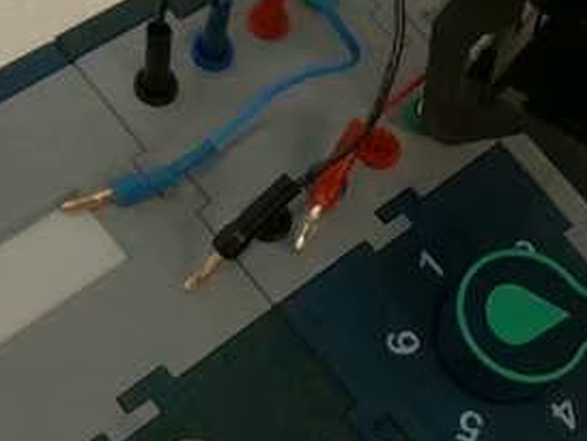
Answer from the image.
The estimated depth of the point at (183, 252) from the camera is 27.7 cm.
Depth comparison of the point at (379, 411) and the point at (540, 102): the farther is the point at (379, 411).
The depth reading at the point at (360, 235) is 29.1 cm.
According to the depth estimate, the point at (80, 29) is 30.2 cm from the camera.
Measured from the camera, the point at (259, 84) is 30.6 cm away.
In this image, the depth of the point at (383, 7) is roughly 32.8 cm.
